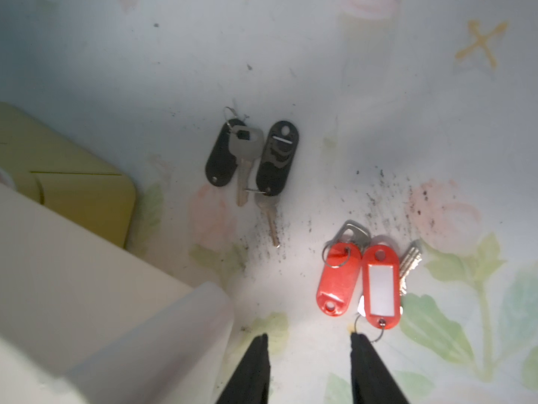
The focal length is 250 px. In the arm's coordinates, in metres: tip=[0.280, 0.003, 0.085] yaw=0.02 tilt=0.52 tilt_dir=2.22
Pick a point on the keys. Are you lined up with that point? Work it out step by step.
Keys: at (382, 289)
Where the gripper would land: (339, 280)
Gap right in the image ~ 0.026 m
Gap up in the image ~ -0.004 m
Image right, in the arm's axes = (cos(yaw), sin(yaw)) = (cos(0.02), sin(0.02)) = (1.000, 0.020)
Image up, in the arm's axes = (-sin(yaw), cos(yaw)) = (-0.020, 1.000)
Move = gap right * image right + gap up * image up = 0.026 * (1.000, 0.020) + (-0.004) * (-0.020, 1.000) = (0.026, -0.003) m
New position = tip + move = (0.280, 0.003) + (0.026, -0.003) = (0.306, 0.000) m
Length of the move = sqrt(0.026**2 + (-0.003)**2) = 0.026 m
Lined up (within 0.02 m)? 0.026 >= 0.02, so no
